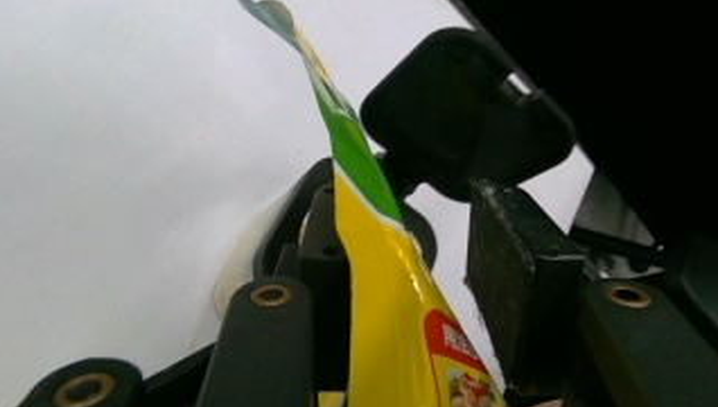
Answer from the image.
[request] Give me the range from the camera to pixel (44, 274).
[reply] Its depth is about 223 mm.
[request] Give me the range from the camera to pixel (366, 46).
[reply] Its depth is about 371 mm.
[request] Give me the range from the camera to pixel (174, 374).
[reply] Its depth is about 70 mm.
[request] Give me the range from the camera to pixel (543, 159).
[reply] Its depth is about 196 mm.
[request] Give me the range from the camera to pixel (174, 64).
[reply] Its depth is about 288 mm.
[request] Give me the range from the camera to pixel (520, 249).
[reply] Its depth is about 81 mm.
